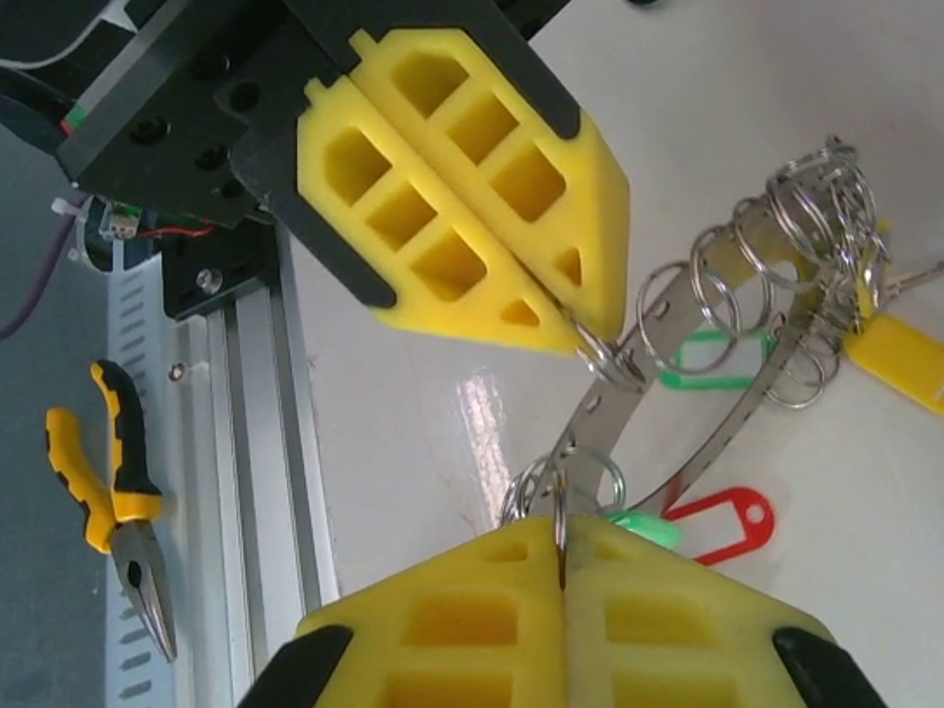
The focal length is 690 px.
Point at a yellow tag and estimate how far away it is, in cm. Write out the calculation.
Position in the image: (929, 373)
Endpoints: (902, 392), (933, 339)
Size in the image = √((933 - 902)² + (392 - 339)²) = 61 px
Real size ≈ 2.2 cm
Distance from the camera = focal length × real size / size in the image = 690 × 2.2 / 61 = 24.9 cm
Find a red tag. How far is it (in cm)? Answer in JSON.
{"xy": [751, 507], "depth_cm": 24.1}
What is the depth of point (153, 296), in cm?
38.3
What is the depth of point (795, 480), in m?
0.238
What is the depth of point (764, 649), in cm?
6.0
